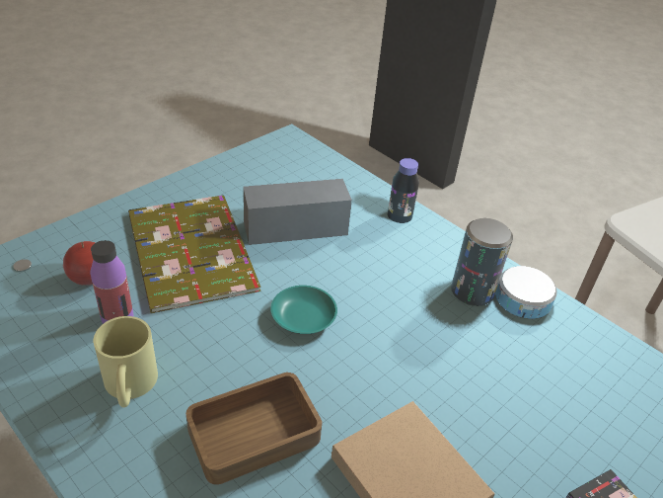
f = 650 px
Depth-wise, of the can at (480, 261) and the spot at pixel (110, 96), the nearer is the can at (480, 261).
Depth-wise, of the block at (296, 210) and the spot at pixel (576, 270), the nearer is the block at (296, 210).
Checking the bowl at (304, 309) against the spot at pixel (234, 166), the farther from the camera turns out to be the spot at pixel (234, 166).
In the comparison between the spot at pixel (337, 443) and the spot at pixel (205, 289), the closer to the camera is the spot at pixel (337, 443).
